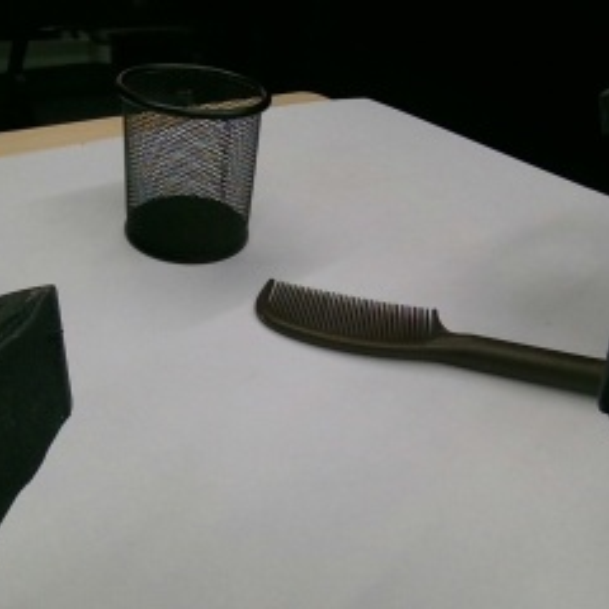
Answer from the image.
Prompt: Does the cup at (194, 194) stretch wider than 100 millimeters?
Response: no

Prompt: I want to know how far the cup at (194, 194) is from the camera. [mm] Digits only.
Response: 321

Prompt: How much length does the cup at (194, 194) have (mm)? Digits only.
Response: 128

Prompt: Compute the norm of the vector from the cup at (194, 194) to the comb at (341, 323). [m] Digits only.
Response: 0.114

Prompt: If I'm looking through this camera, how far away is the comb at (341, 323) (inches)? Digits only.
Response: 12.4

